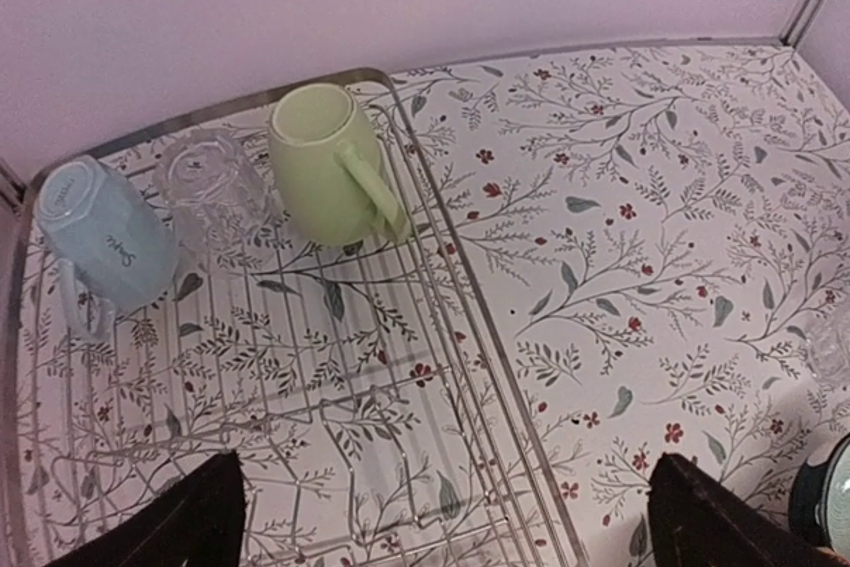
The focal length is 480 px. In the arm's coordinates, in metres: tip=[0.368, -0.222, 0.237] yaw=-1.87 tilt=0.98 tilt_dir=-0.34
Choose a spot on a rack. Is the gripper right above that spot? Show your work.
Rack: pixel (465, 379)
Spot straight below the gripper: (428, 497)
Gap right in the image ~ 0.025 m
Gap up in the image ~ 0.085 m
Image right, in the arm's axes = (cos(yaw), sin(yaw)) = (cos(-1.87), sin(-1.87)) = (-0.295, -0.956)
Image up, in the arm's axes = (-sin(yaw), cos(yaw)) = (0.956, -0.295)
Move = gap right * image right + gap up * image up = 0.025 * (-0.295, -0.956) + 0.085 * (0.956, -0.295) = (0.074, -0.049) m
New position = tip + move = (0.368, -0.222) + (0.074, -0.049) = (0.442, -0.271) m
Distance to move = sqrt(0.074**2 + (-0.049)**2) = 0.089 m
Lined up (within 0.02 m)? 0.089 >= 0.02, so no
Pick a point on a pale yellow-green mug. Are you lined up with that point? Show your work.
Pale yellow-green mug: pixel (331, 159)
Spot straight below the gripper: (428, 497)
Gap right in the image ~ -0.064 m
Gap up in the image ~ 0.185 m
Image right, in the arm's axes = (cos(yaw), sin(yaw)) = (cos(-1.87), sin(-1.87)) = (-0.295, -0.956)
Image up, in the arm's axes = (-sin(yaw), cos(yaw)) = (0.956, -0.295)
Move = gap right * image right + gap up * image up = -0.064 * (-0.295, -0.956) + 0.185 * (0.956, -0.295) = (0.196, 0.007) m
New position = tip + move = (0.368, -0.222) + (0.196, 0.007) = (0.564, -0.215) m
Distance to move = sqrt(0.196**2 + 0.007**2) = 0.196 m
Lined up (within 0.02 m)? 0.196 >= 0.02, so no
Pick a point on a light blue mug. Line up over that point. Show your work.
Light blue mug: pixel (99, 244)
Spot straight below the gripper: (428, 497)
Gap right in the image ~ -0.220 m
Gap up in the image ~ 0.127 m
Image right, in the arm's axes = (cos(yaw), sin(yaw)) = (cos(-1.87), sin(-1.87)) = (-0.295, -0.956)
Image up, in the arm's axes = (-sin(yaw), cos(yaw)) = (0.956, -0.295)
Move = gap right * image right + gap up * image up = -0.220 * (-0.295, -0.956) + 0.127 * (0.956, -0.295) = (0.186, 0.173) m
New position = tip + move = (0.368, -0.222) + (0.186, 0.173) = (0.554, -0.049) m
Distance to move = sqrt(0.186**2 + 0.173**2) = 0.254 m
Lined up already (within 0.02 m)? 0.254 >= 0.02, so no
